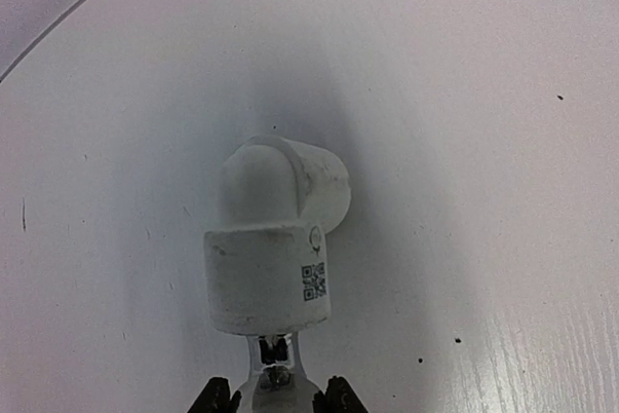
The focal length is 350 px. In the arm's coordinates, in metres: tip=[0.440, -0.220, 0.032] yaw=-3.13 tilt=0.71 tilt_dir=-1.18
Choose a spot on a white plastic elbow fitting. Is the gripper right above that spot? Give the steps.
White plastic elbow fitting: pixel (270, 250)
Where the gripper would land: (283, 389)
Gap right in the picture ≈ 0.002 m
Gap up in the picture ≈ 0.039 m
Picture right, in the arm's axes = (cos(yaw), sin(yaw)) = (cos(-3.13), sin(-3.13)) = (-1.000, -0.012)
Picture up, in the arm's axes = (-sin(yaw), cos(yaw)) = (0.012, -1.000)
Move = gap right * picture right + gap up * picture up = 0.002 * (-1.000, -0.012) + 0.039 * (0.012, -1.000) = (-0.002, -0.039) m
New position = tip + move = (0.440, -0.220) + (-0.002, -0.039) = (0.438, -0.259) m
Length of the move = sqrt((-0.002)^2 + (-0.039)^2) = 0.039 m
Lined up (within 0.02 m)? 0.039 >= 0.02, so no
